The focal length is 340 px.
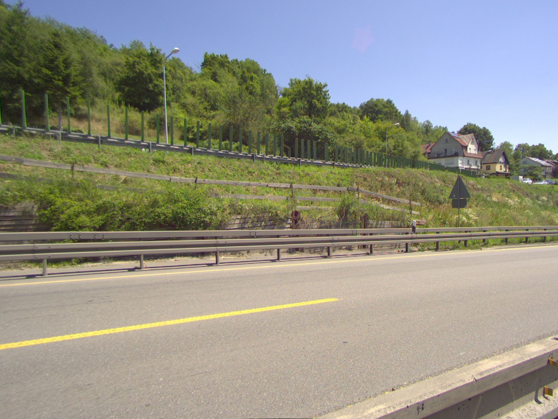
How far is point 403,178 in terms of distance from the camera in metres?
25.4

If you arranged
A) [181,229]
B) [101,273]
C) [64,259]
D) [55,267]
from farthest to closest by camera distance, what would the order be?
1. [181,229]
2. [64,259]
3. [55,267]
4. [101,273]

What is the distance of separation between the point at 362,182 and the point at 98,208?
56.0 ft

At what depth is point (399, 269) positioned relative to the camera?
8782 millimetres

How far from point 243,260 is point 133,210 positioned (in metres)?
3.45

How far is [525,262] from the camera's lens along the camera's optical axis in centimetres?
1046

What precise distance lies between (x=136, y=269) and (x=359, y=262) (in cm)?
595

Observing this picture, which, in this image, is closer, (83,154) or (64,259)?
(64,259)

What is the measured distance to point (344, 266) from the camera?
9185mm

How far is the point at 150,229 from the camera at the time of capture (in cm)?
1043

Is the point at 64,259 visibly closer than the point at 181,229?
Yes

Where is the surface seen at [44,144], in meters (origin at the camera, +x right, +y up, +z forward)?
(-8.08, 2.15, 11.96)

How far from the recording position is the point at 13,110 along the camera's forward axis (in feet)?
101

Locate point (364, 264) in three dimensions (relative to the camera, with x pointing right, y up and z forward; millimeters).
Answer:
(2412, -1474, 9625)

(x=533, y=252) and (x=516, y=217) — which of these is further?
(x=516, y=217)

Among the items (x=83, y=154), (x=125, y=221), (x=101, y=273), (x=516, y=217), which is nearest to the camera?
(x=101, y=273)

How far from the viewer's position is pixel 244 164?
18024mm

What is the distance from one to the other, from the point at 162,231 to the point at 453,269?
7.68 meters

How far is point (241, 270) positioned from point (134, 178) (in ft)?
16.1

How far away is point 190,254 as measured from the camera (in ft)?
35.9

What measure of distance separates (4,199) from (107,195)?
232cm

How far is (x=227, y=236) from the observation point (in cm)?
1170

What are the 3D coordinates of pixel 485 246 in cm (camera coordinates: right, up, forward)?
(903, -156, 1488)
